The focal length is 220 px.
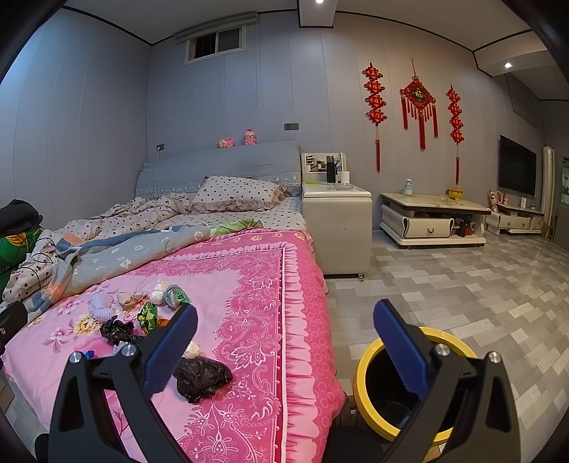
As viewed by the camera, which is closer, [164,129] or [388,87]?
[388,87]

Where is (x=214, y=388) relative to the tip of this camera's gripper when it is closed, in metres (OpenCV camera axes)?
(-0.095, 0.157, 0.105)

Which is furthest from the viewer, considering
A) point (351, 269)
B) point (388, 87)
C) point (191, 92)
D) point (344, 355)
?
point (191, 92)

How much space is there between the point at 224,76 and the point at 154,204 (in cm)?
179.2

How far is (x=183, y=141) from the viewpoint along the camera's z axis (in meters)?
2.35

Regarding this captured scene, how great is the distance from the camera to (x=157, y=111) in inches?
87.01

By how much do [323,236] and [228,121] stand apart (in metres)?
1.87

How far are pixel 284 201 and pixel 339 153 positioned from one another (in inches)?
35.99

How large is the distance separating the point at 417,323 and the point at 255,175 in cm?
186.7

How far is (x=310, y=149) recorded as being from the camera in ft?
7.58

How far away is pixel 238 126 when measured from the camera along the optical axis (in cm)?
227.1

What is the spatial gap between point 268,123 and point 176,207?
4.560ft

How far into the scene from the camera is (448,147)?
2.09 m

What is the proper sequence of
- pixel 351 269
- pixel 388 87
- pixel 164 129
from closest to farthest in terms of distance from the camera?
1. pixel 351 269
2. pixel 388 87
3. pixel 164 129

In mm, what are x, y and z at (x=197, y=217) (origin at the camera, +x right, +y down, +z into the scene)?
(-680, -197, 1621)

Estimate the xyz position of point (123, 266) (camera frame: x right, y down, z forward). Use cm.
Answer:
(-60.8, 8.8, 66.3)

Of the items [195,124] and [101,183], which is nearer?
[101,183]

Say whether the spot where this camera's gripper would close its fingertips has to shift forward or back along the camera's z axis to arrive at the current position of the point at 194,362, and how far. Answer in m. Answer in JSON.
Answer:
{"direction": "forward", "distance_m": 0.107}

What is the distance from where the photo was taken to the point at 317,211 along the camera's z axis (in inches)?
53.68

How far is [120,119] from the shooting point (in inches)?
68.87

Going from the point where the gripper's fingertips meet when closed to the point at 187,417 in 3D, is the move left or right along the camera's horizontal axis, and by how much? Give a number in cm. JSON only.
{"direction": "left", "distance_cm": 12.7}

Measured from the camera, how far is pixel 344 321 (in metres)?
1.10

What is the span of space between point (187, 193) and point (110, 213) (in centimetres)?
82.7

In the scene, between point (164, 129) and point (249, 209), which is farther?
point (164, 129)

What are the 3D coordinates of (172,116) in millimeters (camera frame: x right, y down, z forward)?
(-1467, -1651, 2239)

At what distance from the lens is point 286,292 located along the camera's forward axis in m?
0.51

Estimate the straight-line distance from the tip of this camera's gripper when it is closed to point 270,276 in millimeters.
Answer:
445
